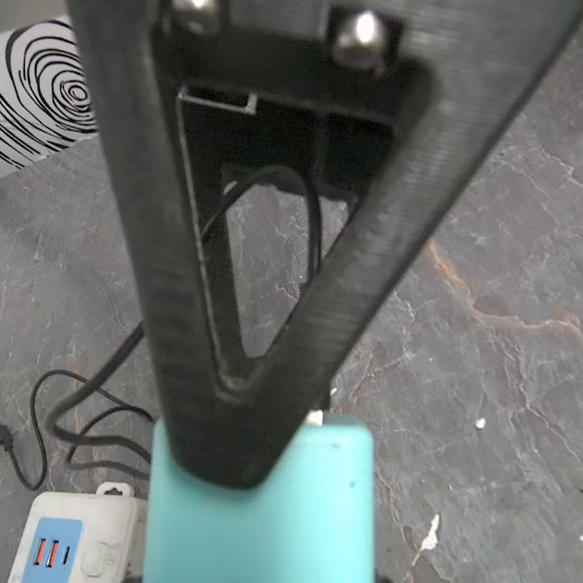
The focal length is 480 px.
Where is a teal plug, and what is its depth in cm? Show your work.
Pixel: (257, 542)
Edge pixels: (144, 561), (374, 569)
Size in the image = √((374 - 144)² + (569 - 561)²) = 230 px
Real size ≈ 3.9 cm
Distance from the camera = focal length · real size / size in the image = 480 · 3.9 / 230 = 8.1 cm
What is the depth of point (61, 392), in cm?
36.5
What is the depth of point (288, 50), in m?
0.063
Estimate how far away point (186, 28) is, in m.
0.062
